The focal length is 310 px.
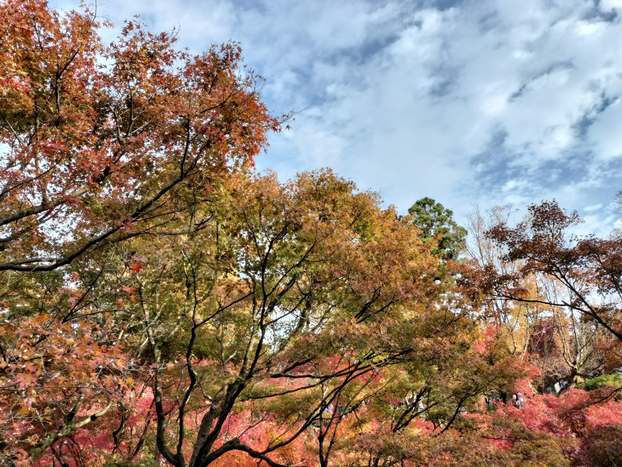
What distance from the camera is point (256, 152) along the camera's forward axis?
5031mm

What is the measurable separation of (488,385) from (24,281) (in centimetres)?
1191

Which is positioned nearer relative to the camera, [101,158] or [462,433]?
[101,158]

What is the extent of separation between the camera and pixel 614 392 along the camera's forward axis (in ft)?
27.3

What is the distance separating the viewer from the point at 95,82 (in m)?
5.43

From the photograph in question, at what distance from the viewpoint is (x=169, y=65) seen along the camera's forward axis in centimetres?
552

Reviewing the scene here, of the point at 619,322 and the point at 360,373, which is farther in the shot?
the point at 619,322

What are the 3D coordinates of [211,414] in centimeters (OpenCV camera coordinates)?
(-234, 426, 733)

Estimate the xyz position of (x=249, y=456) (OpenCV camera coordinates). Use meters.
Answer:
(-1.98, 7.13, 9.92)

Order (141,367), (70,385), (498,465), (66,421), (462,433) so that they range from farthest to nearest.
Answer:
(462,433) → (66,421) → (498,465) → (141,367) → (70,385)

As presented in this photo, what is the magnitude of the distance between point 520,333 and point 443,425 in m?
10.7

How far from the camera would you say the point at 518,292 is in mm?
8773

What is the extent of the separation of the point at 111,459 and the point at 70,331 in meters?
8.05

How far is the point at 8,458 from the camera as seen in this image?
318 cm

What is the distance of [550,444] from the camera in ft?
20.4

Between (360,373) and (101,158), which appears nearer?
(101,158)

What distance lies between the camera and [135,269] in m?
3.12

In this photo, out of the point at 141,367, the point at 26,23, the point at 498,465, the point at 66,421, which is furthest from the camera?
the point at 66,421

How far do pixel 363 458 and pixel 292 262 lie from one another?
6.37m

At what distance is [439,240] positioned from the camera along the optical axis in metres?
21.2

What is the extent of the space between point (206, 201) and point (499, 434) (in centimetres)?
907

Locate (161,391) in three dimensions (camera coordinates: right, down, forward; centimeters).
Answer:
(-394, 415, 818)

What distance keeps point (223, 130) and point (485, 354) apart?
33.6 feet
